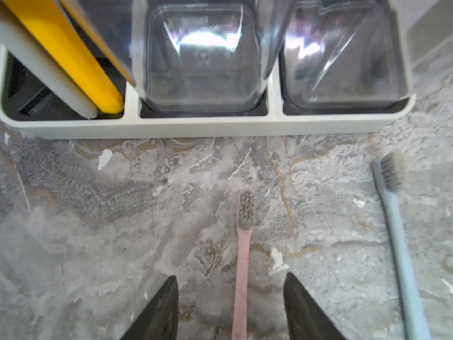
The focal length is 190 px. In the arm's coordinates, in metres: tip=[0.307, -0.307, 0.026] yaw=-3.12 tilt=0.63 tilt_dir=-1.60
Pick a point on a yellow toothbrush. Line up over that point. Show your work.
Yellow toothbrush: at (40, 16)
Where the gripper would land: (230, 272)
Gap right in the image ≈ -0.062 m
Gap up in the image ≈ 0.090 m
Image right, in the arm's axes = (cos(yaw), sin(yaw)) = (cos(-3.12), sin(-3.12)) = (-1.000, -0.022)
Image up, in the arm's axes = (-sin(yaw), cos(yaw)) = (0.022, -1.000)
Move = gap right * image right + gap up * image up = -0.062 * (-1.000, -0.022) + 0.090 * (0.022, -1.000) = (0.064, -0.089) m
New position = tip + move = (0.307, -0.307) + (0.064, -0.089) = (0.371, -0.396) m
Length of the move = sqrt(0.064^2 + (-0.089)^2) = 0.110 m
Lined up to begin with (within 0.02 m)? 0.110 >= 0.02, so no
